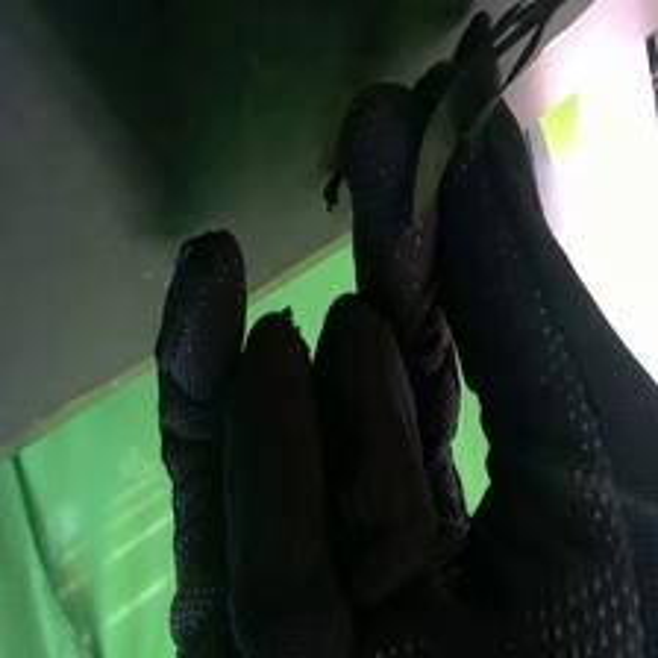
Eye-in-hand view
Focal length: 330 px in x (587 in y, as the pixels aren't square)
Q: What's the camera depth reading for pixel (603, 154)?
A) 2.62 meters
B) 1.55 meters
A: A
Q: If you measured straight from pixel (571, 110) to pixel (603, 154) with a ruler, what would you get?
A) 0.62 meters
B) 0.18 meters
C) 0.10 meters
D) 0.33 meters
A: D
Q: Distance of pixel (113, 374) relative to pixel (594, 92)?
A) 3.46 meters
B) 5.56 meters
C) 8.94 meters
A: A
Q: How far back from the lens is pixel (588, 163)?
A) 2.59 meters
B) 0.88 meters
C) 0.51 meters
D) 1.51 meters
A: A
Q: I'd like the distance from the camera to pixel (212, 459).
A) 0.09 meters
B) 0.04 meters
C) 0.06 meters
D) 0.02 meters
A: A
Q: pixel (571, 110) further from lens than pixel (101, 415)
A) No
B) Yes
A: B
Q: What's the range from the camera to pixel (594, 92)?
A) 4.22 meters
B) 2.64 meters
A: B
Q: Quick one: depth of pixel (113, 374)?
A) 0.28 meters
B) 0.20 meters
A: A
